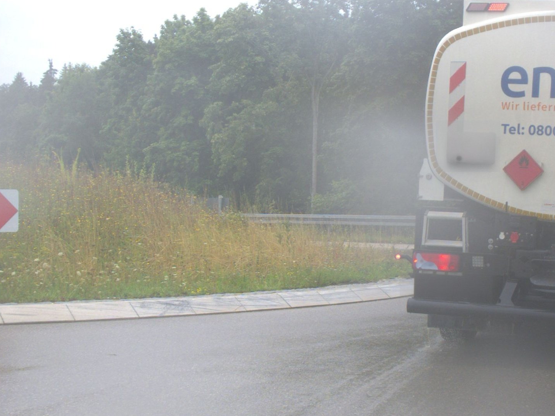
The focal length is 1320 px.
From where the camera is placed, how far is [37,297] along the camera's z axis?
15.4m

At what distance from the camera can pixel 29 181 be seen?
51.6ft

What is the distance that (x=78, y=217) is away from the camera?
15.6 metres

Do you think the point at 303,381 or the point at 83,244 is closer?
the point at 303,381

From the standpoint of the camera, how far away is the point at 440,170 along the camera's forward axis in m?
11.2

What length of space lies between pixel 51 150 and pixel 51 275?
4.80ft

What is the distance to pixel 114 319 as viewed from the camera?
15605mm

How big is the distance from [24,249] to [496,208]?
681 centimetres

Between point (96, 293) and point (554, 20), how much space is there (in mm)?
6924

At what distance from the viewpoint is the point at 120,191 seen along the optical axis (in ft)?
51.2

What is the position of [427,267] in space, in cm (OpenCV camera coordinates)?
(124, 49, 1096)

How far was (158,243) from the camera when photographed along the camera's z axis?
51.6ft

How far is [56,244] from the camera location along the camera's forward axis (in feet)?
50.8

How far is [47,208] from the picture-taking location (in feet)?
50.9

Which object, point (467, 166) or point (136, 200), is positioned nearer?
point (467, 166)

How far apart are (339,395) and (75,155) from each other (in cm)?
587

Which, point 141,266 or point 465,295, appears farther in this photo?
point 141,266

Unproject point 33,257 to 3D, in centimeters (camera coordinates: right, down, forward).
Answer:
(-287, 59, 1551)

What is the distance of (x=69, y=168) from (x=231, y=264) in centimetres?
302

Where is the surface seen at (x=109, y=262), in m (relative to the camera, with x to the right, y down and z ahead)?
(-1.97, 0.64, 15.56)

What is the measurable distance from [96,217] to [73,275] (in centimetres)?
72
